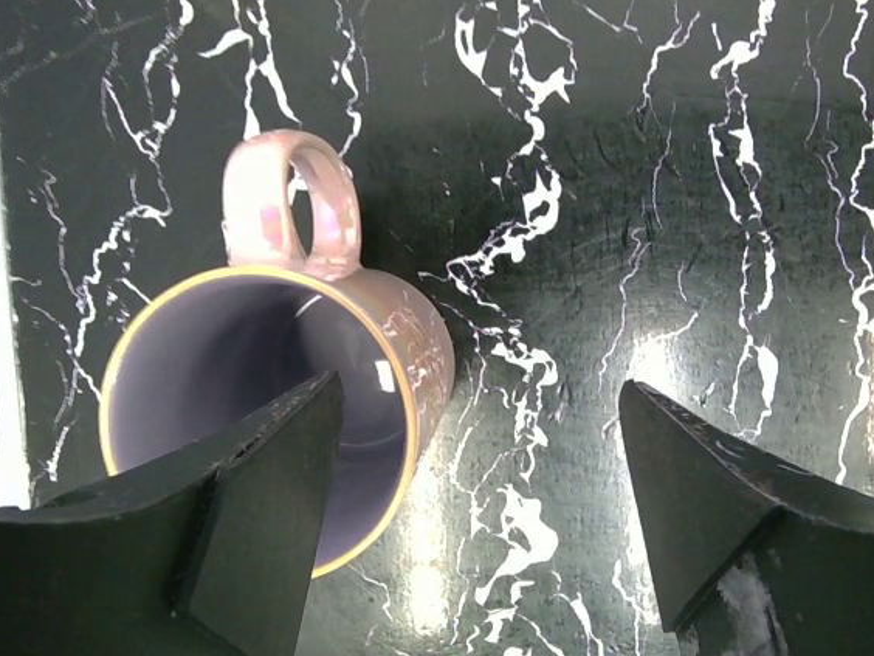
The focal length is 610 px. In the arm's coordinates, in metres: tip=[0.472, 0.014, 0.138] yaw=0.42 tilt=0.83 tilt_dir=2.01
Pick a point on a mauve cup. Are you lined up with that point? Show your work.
Mauve cup: at (295, 304)
Spot straight below the gripper: (493, 346)
Error right in the picture ≈ -0.089 m
Error up in the picture ≈ 0.018 m
Picture right, in the arm's axes = (cos(yaw), sin(yaw)) = (cos(0.42), sin(0.42)) = (0.913, 0.408)
Picture up, in the arm's axes = (-sin(yaw), cos(yaw)) = (-0.408, 0.913)
Move = error right × picture right + error up × picture up = -0.089 × (0.913, 0.408) + 0.018 × (-0.408, 0.913) = (-0.089, -0.020) m
Goal = tip + move = (0.472, 0.014) + (-0.089, -0.020) = (0.383, -0.006) m
Length of the move = √((-0.089)² + (-0.020)²) = 0.091 m
Lined up (within 0.02 m)? 0.091 ≥ 0.02, so no
